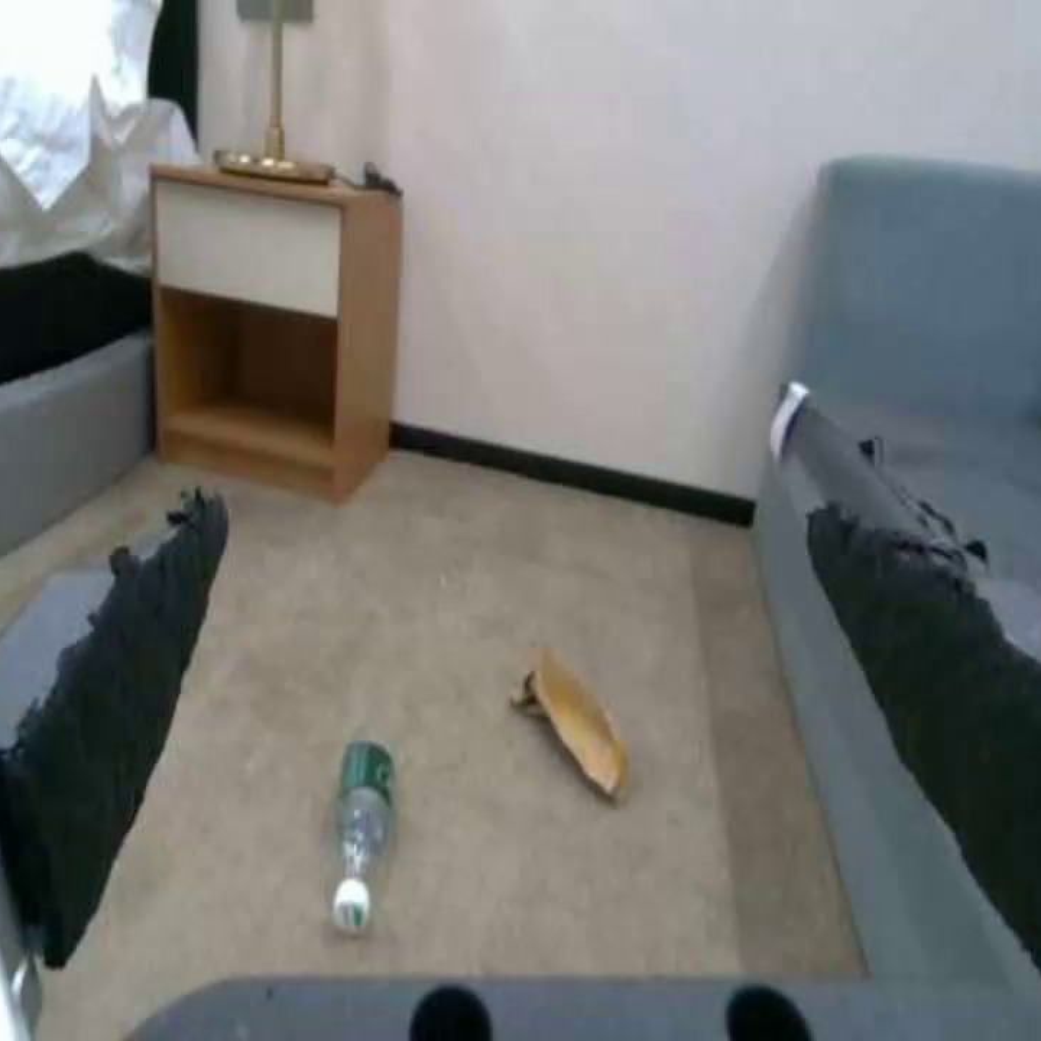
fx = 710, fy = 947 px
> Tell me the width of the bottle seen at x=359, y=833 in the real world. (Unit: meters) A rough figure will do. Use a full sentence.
Width-wise, the bottle seen at x=359, y=833 comes in at 0.05 meters.
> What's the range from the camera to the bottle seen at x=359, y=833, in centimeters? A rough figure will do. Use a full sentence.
From where the picture was taken, the bottle seen at x=359, y=833 is about 68 centimeters away.
